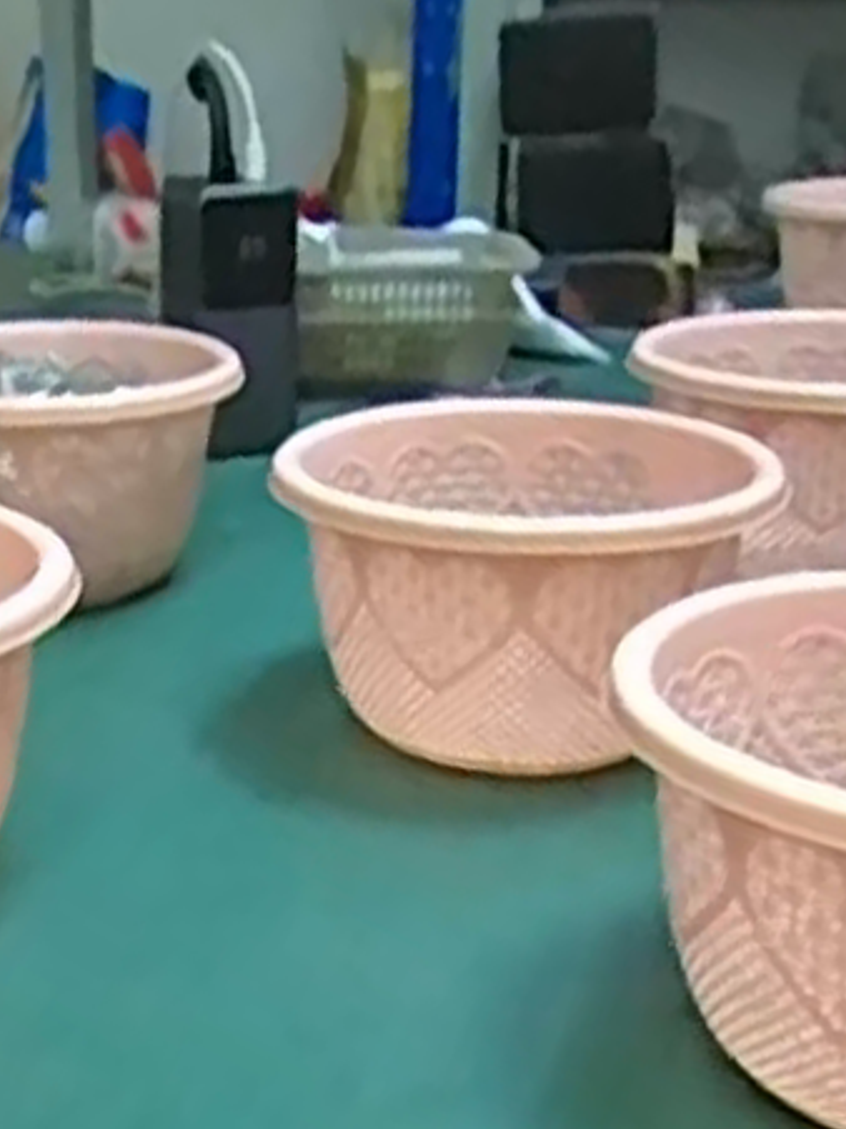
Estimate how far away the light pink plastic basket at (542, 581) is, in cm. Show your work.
Opposite edges: (268, 490), (784, 490)
Actual size ≈ 15.8 cm
Size in the image = 784 − 268 = 516 px
Focal length ≈ 1830 px
Depth = focal length × actual size ÷ size in the image = 1830 × 15.8 ÷ 516 = 56.0 cm
